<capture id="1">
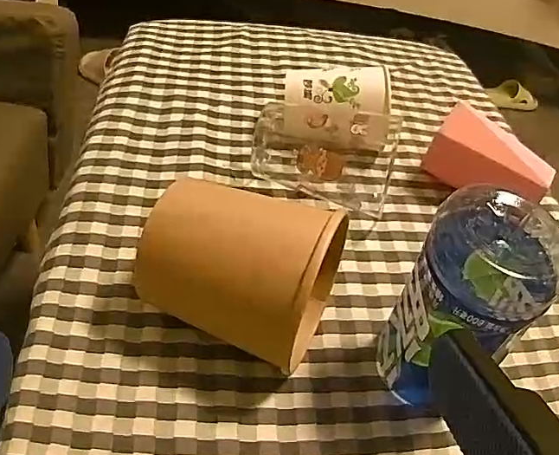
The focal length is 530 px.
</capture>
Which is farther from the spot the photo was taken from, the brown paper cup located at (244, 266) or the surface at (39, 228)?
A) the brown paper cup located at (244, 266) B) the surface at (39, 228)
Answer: B
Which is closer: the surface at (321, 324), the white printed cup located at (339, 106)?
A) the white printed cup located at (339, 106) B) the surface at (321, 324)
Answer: B
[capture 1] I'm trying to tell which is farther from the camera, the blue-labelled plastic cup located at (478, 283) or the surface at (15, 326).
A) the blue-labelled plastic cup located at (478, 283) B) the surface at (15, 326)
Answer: B
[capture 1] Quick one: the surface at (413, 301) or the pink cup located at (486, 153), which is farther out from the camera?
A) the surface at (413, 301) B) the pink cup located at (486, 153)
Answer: B
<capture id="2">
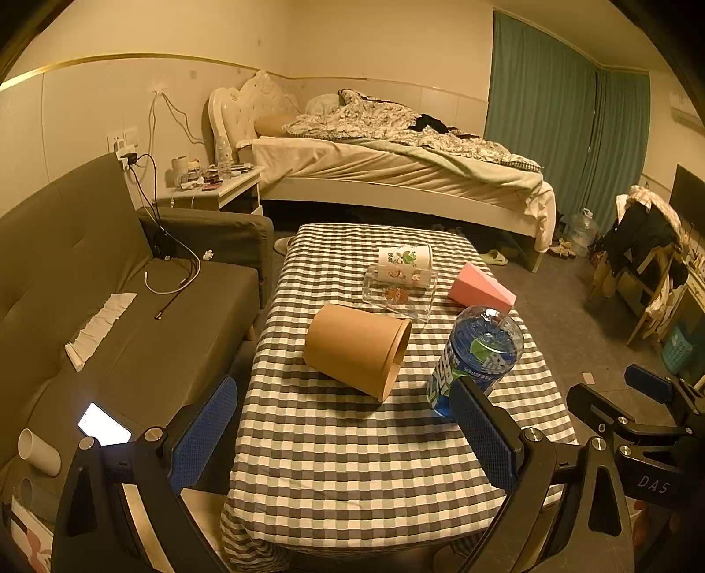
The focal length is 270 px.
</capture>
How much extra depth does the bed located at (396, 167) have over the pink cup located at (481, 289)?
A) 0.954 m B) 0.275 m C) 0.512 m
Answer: A
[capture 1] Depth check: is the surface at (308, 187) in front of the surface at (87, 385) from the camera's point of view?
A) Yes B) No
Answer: B
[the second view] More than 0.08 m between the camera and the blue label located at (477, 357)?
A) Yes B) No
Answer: A
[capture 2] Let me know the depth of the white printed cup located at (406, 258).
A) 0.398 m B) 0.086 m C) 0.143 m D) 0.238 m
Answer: A
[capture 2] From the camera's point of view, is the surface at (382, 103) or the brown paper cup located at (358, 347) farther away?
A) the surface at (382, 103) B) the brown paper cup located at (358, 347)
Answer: A
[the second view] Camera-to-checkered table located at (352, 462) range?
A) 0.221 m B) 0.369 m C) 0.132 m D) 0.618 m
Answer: A
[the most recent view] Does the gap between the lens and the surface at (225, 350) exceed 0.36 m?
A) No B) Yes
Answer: B
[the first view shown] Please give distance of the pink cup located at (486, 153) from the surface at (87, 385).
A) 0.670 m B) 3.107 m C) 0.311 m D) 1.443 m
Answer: C
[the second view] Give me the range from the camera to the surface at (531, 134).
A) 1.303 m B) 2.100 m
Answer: B
